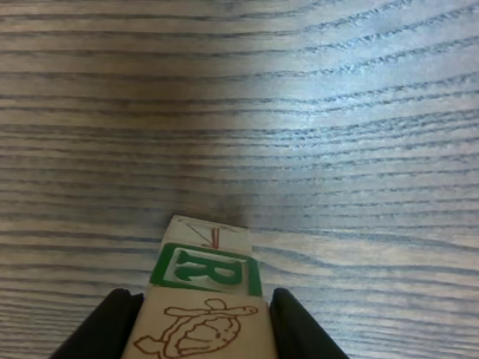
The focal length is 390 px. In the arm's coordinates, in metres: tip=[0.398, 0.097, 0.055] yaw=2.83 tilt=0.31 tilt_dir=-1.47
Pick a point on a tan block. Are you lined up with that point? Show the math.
Tan block: at (201, 338)
Spot straight below the gripper: (186, 311)
Offset right in the image ≈ 0.005 m
Offset up in the image ≈ 0.004 m
Image right, in the arm's axes = (cos(yaw), sin(yaw)) = (cos(2.83), sin(2.83)) = (-0.952, 0.307)
Image up, in the arm's axes = (-sin(yaw), cos(yaw)) = (-0.307, -0.952)
Move = offset right × image right + offset up × image up = 0.005 × (-0.952, 0.307) + 0.004 × (-0.307, -0.952) = (-0.006, -0.002) m
New position = tip + move = (0.398, 0.097) + (-0.006, -0.002) = (0.392, 0.095) m
Distance to move = √((-0.006)² + (-0.002)²) = 0.006 m
Lined up (within 0.02 m)? 0.006 < 0.02, so yes
